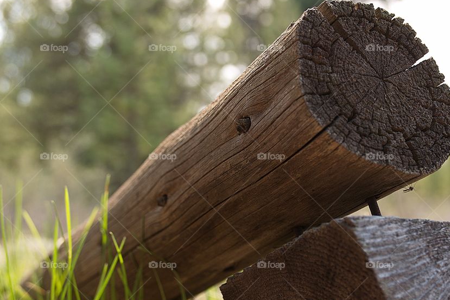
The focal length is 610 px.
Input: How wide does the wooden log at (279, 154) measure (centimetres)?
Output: The width across the wooden log at (279, 154) works out to 20 cm.
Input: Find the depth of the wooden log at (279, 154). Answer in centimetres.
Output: The wooden log at (279, 154) has a depth from the camera of 73 cm.
